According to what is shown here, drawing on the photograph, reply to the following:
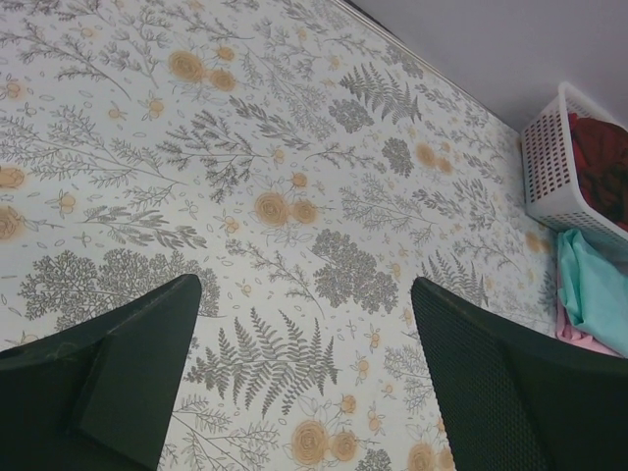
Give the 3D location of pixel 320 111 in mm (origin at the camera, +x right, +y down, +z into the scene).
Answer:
(18, -165, 498)

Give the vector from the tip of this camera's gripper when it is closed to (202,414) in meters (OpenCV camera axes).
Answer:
(-0.087, 0.132, 0.178)

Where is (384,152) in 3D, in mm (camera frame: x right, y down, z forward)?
(109, -121, 536)

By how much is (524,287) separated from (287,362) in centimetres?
44.0

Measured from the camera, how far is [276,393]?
0.364 metres

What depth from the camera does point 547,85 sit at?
687mm

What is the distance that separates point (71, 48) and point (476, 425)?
0.438 metres

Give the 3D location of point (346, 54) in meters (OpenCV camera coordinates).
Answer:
(0.059, -0.268, 0.557)

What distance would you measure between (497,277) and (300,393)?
1.234 ft

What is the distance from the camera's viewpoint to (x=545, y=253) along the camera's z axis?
26.45 inches

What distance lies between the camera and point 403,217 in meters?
0.518

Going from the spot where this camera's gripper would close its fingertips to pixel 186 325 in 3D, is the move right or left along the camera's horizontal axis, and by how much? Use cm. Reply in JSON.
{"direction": "left", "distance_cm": 4.2}

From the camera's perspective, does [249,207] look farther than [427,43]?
No

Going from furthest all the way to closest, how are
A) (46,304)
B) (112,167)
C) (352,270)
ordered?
(352,270) → (112,167) → (46,304)

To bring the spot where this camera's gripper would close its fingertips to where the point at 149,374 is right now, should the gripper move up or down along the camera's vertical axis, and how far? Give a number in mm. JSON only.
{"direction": "down", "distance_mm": 19}

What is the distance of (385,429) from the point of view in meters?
0.412

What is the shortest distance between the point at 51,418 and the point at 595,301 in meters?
0.742

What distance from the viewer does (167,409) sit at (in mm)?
119

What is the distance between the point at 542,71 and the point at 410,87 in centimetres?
25.4

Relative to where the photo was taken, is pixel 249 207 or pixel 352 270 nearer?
pixel 249 207

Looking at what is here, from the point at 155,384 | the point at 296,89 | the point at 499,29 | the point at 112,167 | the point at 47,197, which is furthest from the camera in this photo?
the point at 499,29

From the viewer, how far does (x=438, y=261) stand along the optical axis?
0.528 meters

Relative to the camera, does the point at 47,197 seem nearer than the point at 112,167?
Yes

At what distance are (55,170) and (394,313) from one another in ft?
1.245

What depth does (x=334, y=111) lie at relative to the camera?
509 millimetres

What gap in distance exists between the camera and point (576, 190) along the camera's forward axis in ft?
1.867

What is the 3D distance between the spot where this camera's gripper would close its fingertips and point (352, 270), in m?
0.306
